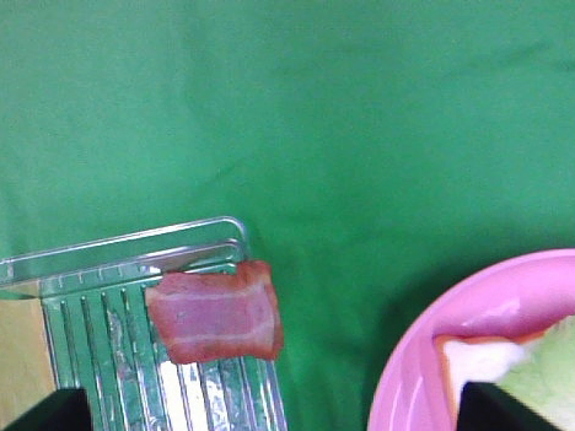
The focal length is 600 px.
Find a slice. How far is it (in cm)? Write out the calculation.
Pixel: (207, 316)
Opposite edges: (207, 274), (220, 358)
Size in pixels = √((220 − 207)² + (358 − 274)²) = 85 px
Actual size ≈ 4.5 cm
Depth = focal length × actual size ÷ size in pixels = 600 × 4.5 ÷ 85 = 31.8 cm
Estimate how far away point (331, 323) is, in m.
0.33
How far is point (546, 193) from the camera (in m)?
0.33
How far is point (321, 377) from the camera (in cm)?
32.4
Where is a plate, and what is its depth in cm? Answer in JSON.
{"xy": [524, 294], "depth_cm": 31.7}
